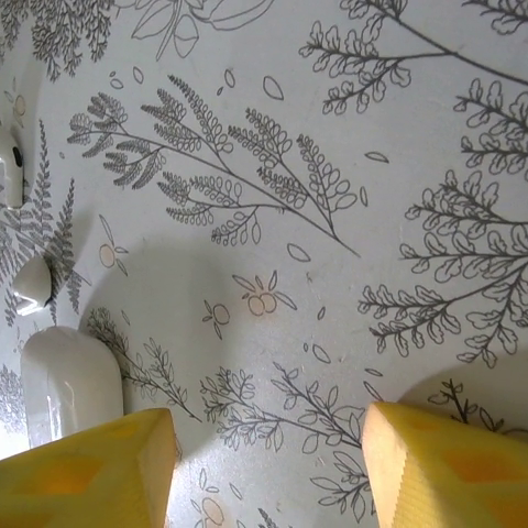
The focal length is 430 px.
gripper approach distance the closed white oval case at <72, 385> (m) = 0.036
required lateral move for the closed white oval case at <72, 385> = left
